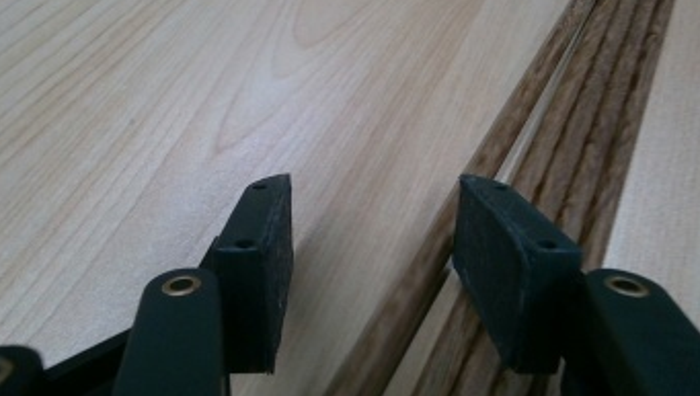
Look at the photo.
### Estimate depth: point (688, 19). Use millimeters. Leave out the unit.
162

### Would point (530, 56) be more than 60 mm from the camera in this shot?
yes

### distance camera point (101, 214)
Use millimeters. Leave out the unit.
113

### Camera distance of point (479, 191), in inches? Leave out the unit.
3.5

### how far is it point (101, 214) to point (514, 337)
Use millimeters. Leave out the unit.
101

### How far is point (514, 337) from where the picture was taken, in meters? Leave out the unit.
0.074

